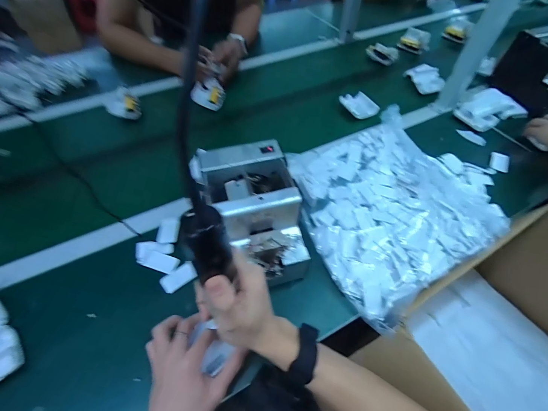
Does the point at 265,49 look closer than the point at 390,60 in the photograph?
No

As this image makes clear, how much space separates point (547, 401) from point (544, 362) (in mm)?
69

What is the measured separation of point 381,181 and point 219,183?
1.117ft

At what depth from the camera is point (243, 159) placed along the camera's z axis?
40.1 cm

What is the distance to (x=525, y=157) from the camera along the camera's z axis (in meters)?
0.637

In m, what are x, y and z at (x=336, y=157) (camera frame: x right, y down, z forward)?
(0.137, -0.107, 0.610)

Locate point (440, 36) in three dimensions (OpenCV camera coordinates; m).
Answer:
(0.609, -0.617, 1.011)

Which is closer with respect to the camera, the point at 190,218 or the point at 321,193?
the point at 190,218

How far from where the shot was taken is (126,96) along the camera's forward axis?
0.715 metres

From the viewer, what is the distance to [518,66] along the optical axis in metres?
0.700

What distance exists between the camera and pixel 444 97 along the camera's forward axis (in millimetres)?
717

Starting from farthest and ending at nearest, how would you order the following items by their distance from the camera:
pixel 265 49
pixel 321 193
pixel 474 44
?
1. pixel 265 49
2. pixel 474 44
3. pixel 321 193

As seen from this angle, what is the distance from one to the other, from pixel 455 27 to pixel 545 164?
0.647 meters

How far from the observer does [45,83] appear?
78.6 cm

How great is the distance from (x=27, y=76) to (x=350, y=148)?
92.1 centimetres

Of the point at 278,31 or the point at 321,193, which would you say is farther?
the point at 278,31

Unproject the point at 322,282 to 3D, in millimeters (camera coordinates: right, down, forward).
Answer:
(80, 127, 458)

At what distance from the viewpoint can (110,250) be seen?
0.467 metres

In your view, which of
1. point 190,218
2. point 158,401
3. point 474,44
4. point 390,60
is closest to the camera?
point 190,218

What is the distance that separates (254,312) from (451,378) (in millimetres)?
539

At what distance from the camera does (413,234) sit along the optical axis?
1.525 feet

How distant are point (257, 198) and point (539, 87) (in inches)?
31.34

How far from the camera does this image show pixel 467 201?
0.509 m
